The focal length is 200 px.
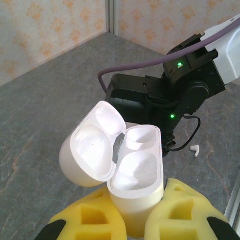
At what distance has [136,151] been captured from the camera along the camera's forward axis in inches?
3.45

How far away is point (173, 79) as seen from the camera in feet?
0.820

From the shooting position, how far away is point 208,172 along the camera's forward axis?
0.453 meters

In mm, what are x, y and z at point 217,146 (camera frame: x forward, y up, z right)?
(502, -69, 256)

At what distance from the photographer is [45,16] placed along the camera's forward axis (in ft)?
2.203

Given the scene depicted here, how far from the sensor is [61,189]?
1.390ft

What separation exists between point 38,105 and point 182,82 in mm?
464

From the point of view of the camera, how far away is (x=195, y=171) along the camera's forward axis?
0.454m

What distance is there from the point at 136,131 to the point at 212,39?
0.179 metres

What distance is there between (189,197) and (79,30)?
85.5 cm

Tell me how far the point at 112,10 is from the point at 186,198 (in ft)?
3.074

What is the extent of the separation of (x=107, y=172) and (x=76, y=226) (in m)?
0.021

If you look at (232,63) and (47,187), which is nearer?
(232,63)

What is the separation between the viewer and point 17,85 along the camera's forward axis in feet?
2.112

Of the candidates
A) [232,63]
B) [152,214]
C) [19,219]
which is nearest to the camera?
[152,214]

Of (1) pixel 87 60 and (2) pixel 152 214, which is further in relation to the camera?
(1) pixel 87 60

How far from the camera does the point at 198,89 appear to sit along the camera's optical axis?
0.764 ft

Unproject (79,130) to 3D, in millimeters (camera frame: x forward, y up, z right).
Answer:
(81, -4, -16)

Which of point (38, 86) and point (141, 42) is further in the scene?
point (141, 42)

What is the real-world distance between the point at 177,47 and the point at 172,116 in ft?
0.320

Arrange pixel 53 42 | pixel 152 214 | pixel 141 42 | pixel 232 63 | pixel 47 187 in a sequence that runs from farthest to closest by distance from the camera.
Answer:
pixel 141 42 → pixel 53 42 → pixel 47 187 → pixel 232 63 → pixel 152 214

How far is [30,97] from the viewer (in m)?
0.611

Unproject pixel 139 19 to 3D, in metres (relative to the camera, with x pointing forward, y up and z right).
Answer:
(0.830, 0.424, 0.084)
